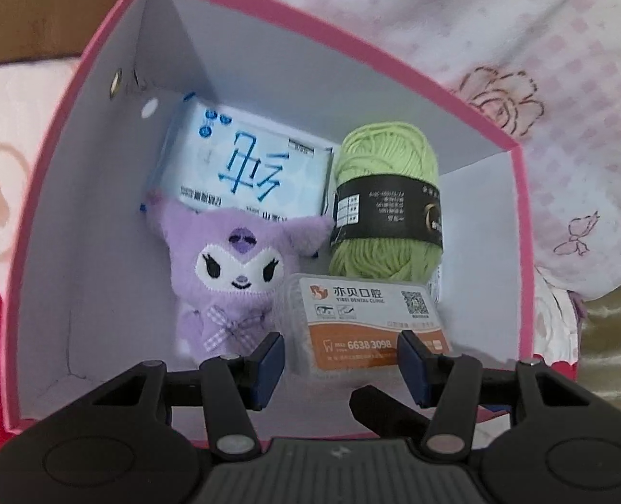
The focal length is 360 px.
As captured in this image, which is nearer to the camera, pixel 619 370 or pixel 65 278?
pixel 65 278

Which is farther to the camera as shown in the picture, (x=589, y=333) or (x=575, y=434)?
(x=589, y=333)

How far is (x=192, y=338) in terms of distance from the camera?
0.689 ft

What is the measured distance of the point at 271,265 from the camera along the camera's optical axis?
22.0 centimetres

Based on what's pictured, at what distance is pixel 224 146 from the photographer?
0.771 ft

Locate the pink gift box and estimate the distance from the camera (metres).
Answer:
(94, 72), 0.129 metres

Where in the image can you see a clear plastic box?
(368, 330)

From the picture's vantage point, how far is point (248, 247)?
0.21 m

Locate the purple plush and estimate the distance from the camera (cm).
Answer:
(234,273), 20.9 cm

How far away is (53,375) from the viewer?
154 millimetres

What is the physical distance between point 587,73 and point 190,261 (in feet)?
1.19

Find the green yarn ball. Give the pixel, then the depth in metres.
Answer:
(385,211), 0.240 metres

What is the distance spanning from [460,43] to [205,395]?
289 mm

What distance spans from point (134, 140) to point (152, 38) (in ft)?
0.25

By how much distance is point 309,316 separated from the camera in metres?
0.17

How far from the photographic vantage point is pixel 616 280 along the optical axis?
433 mm

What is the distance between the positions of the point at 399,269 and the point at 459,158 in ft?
0.46

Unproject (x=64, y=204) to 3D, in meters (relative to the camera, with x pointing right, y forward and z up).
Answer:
(-0.122, 0.145, 0.024)

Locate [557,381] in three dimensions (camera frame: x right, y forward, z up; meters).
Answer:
(0.068, 0.078, -0.036)

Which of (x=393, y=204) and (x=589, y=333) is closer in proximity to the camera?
(x=393, y=204)

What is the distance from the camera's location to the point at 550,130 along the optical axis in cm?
28.6
